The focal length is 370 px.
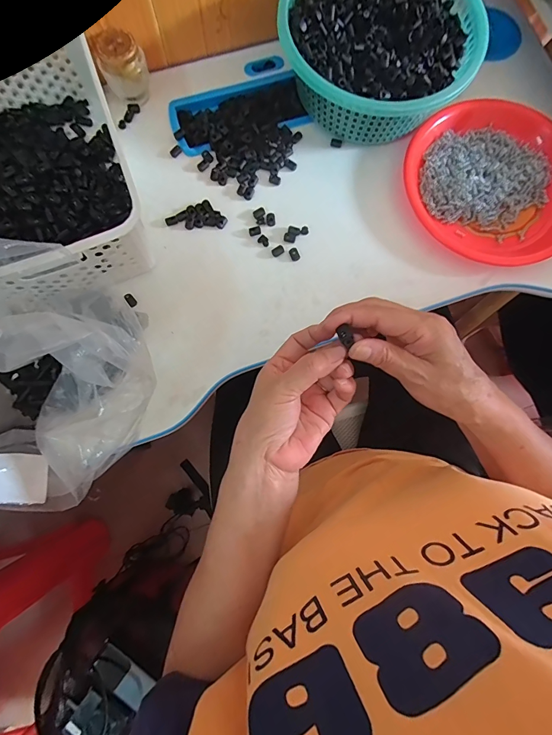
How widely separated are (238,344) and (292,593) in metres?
0.282

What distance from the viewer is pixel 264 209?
0.480 m

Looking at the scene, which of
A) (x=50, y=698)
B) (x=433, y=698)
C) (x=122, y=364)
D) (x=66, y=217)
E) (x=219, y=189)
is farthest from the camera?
(x=50, y=698)

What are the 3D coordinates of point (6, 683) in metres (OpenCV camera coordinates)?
(-0.668, 0.785, 0.925)

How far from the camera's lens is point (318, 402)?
1.026 feet

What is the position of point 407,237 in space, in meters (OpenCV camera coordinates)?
(0.163, -0.162, 0.461)

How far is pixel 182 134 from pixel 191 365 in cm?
32.1

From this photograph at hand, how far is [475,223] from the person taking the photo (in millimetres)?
477

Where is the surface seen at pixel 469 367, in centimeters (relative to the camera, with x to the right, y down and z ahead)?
(14.2, 0.0, 27.4)

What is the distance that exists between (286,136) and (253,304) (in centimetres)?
24.1

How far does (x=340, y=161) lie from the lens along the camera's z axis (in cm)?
49.8

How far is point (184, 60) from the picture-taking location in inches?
21.18

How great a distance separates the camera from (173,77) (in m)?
0.546

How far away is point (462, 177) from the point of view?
18.54 inches

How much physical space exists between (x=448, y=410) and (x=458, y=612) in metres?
0.145

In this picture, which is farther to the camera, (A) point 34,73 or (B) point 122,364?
(A) point 34,73

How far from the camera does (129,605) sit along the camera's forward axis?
0.666 meters

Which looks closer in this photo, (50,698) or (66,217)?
(66,217)

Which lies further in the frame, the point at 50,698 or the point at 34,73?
the point at 50,698

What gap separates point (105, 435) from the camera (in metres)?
0.360

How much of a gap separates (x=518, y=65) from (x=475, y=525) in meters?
0.660

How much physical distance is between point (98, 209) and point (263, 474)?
1.269ft

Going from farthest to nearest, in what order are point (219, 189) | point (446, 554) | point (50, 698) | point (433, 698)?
1. point (50, 698)
2. point (219, 189)
3. point (446, 554)
4. point (433, 698)
